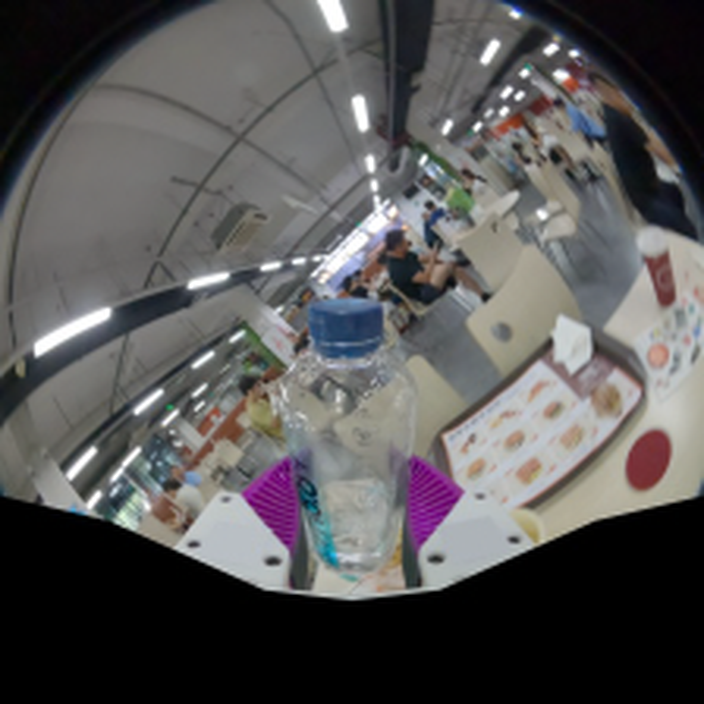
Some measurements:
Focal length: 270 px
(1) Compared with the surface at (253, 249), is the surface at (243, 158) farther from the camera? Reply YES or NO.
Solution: NO
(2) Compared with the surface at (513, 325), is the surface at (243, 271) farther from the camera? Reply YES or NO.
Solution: YES
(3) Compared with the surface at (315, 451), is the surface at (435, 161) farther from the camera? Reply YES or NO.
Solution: YES
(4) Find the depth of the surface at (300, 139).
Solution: 3.31 m
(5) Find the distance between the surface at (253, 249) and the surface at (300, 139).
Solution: 2.73 m
